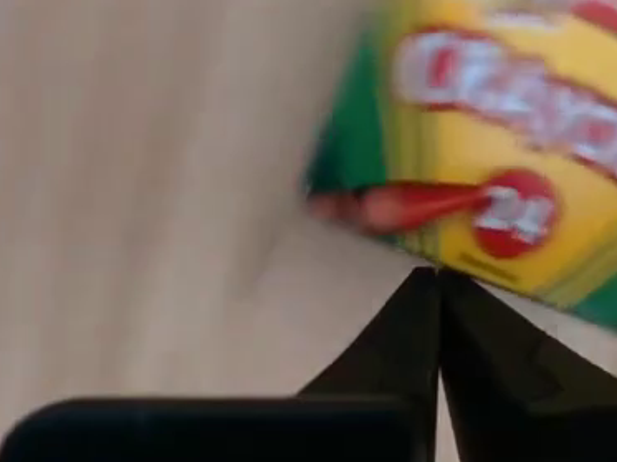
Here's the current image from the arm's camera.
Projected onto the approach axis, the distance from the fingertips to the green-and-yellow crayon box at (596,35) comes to 10 mm.
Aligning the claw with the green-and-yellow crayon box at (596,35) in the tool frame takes 29 mm right and 51 mm up.
